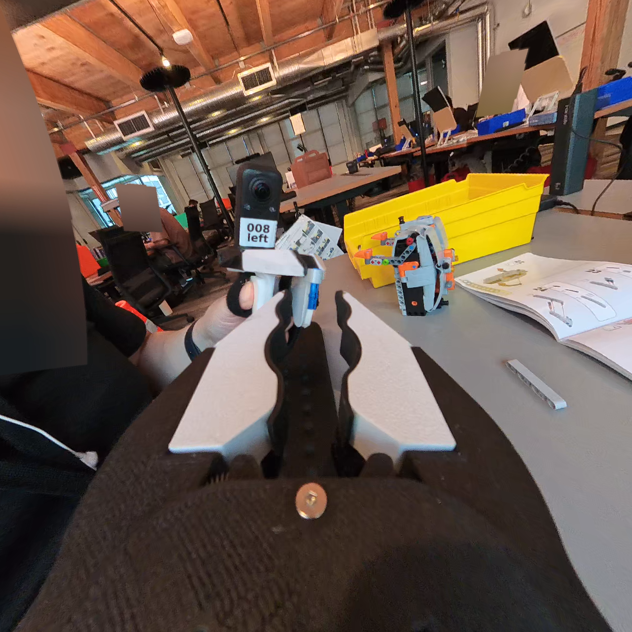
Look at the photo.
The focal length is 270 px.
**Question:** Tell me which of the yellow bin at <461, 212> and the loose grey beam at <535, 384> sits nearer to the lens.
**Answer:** The loose grey beam is closest.

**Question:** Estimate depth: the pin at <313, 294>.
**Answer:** That's 154 millimetres.

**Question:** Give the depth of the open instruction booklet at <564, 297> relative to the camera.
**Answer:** Maybe 275 millimetres.

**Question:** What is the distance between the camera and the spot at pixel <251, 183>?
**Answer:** Somewhere near 259 millimetres.

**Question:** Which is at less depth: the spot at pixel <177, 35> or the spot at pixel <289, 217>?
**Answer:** The spot at pixel <289, 217>, I think.

